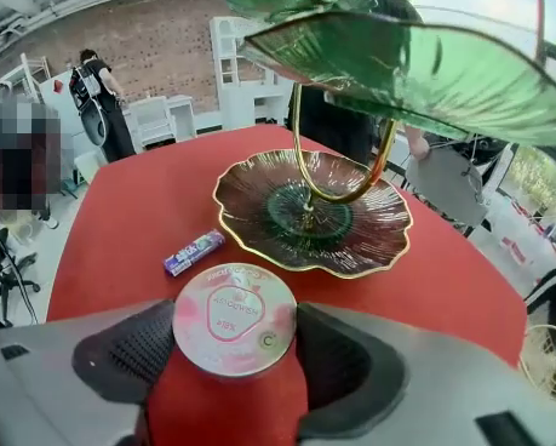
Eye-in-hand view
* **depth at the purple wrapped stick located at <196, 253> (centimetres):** 19.8
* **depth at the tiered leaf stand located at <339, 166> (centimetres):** 30.1
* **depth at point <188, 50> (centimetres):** 200.2
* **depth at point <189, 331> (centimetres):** 7.4
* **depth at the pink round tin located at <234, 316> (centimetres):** 8.4
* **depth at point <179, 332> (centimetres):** 7.4
